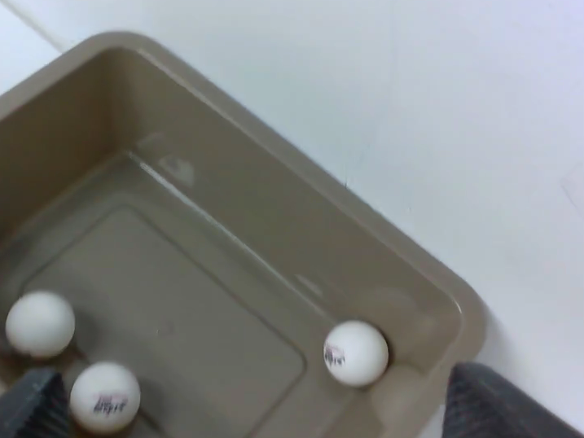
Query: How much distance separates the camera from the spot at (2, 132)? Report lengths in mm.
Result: 441 millimetres
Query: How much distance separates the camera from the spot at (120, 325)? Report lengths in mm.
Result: 485 millimetres
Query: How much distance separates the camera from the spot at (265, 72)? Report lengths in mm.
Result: 445 millimetres
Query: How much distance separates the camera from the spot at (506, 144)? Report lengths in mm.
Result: 355 millimetres
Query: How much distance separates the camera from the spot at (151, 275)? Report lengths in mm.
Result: 507 millimetres
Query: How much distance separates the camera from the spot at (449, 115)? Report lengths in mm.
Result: 366 millimetres
